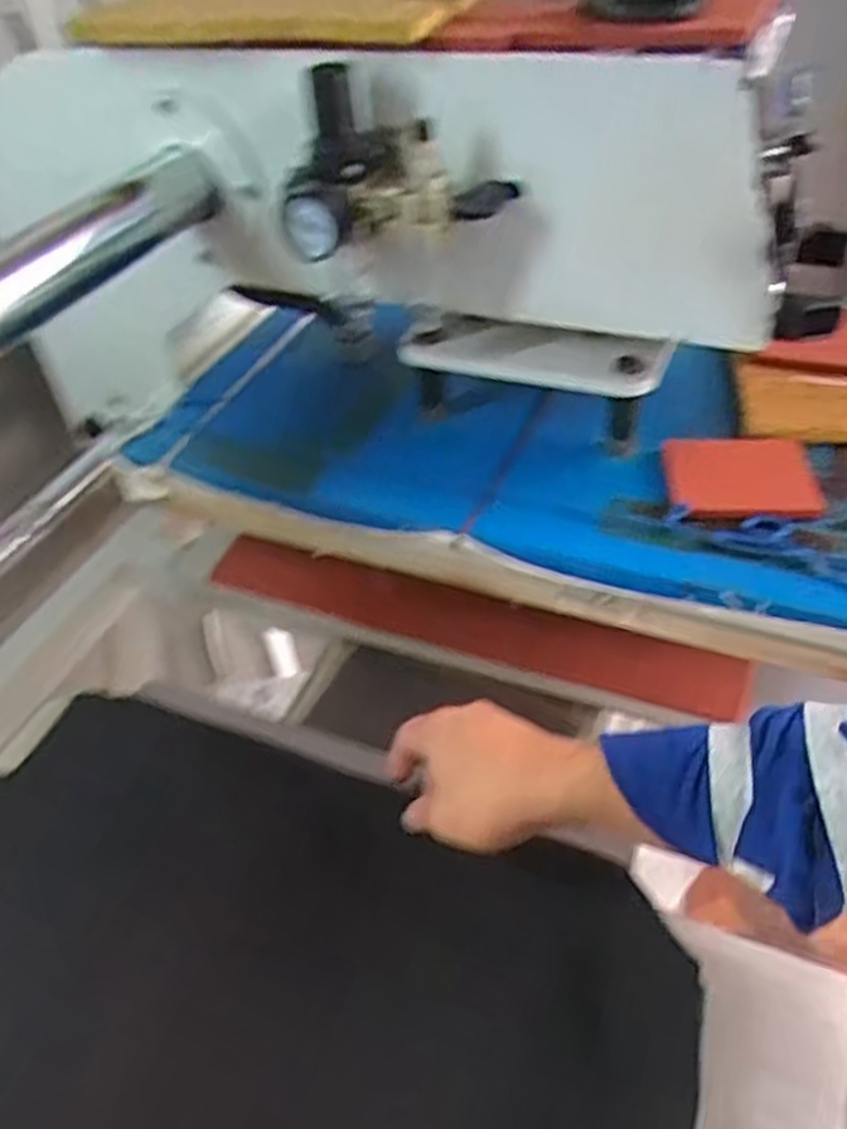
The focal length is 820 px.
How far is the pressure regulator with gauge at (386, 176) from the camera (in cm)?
49.0
